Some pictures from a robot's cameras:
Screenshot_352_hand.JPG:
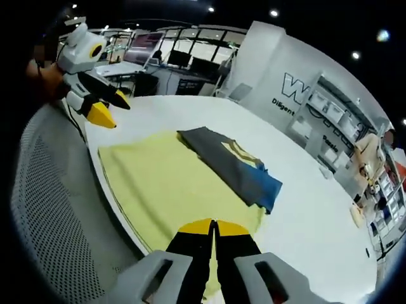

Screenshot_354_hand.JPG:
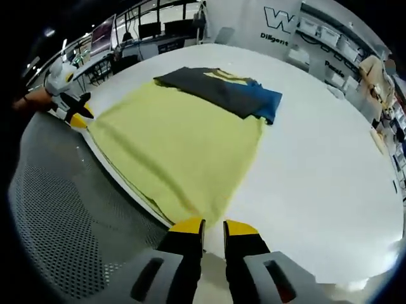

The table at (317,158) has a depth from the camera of 20.6 centimetres.
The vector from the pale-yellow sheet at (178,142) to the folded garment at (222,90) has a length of 18.5 centimetres.
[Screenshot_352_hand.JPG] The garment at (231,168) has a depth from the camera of 36.5 centimetres.
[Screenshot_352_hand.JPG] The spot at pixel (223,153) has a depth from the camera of 40.6 centimetres.
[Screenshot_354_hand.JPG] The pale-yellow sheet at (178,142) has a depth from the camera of 20.6 centimetres.
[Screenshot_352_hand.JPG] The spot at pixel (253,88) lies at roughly 221.7 centimetres from the camera.
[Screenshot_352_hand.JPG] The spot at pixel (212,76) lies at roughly 256.9 centimetres from the camera.
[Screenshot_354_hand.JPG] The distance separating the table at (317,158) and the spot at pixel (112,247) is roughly 37.8 centimetres.
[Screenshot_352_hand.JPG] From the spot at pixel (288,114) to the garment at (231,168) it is 254.1 centimetres.
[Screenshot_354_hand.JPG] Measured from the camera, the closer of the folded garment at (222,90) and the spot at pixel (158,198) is the spot at pixel (158,198).
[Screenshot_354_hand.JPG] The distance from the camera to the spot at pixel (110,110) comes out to 26.2 centimetres.
